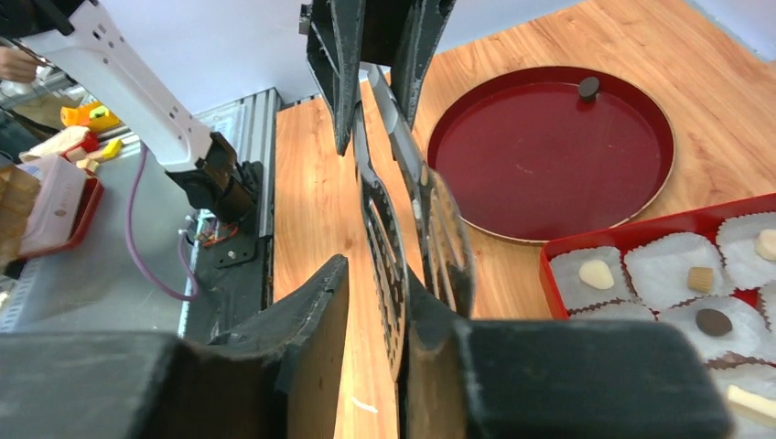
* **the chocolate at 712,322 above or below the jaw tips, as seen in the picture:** Below
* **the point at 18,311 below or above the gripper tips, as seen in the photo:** Below
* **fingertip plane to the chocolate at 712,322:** 7 cm
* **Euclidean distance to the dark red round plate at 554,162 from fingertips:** 44 cm
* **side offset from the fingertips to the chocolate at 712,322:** Right 31 cm
